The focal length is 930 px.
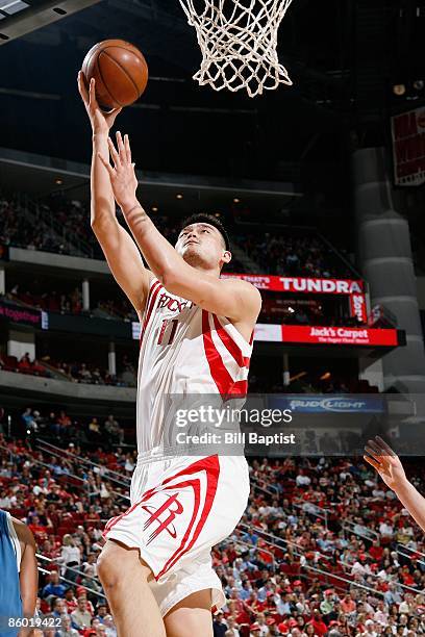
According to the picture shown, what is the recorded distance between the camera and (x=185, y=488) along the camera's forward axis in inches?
134

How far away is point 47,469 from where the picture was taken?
17.2 metres

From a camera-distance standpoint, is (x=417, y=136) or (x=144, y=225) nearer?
(x=144, y=225)

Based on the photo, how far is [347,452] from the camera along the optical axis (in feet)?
83.6

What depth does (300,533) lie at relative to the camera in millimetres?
16906

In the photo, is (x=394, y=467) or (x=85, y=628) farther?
(x=85, y=628)

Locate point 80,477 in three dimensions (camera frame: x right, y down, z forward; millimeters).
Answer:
(-2513, 3030, 17781)

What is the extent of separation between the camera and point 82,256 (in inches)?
1044

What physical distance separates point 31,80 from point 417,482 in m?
16.2

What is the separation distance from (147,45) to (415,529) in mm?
14107

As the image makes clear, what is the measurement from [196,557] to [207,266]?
1200mm

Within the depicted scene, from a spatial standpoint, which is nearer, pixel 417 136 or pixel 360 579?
pixel 360 579

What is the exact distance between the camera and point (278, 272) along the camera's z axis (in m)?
28.1

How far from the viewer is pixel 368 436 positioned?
25.2 metres

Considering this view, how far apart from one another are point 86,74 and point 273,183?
84.6ft

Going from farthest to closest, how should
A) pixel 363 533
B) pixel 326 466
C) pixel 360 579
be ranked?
pixel 326 466, pixel 363 533, pixel 360 579

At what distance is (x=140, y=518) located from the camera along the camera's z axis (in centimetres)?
325

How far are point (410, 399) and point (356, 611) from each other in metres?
13.6

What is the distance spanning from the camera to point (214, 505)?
3.43 metres

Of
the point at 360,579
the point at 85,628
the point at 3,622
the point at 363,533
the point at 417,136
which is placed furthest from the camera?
the point at 417,136

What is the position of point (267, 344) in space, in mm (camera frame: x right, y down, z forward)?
(1541, 719, 26266)

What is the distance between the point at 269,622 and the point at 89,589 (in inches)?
95.8

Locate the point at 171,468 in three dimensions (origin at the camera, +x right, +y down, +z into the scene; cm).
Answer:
(-16, 57, 352)
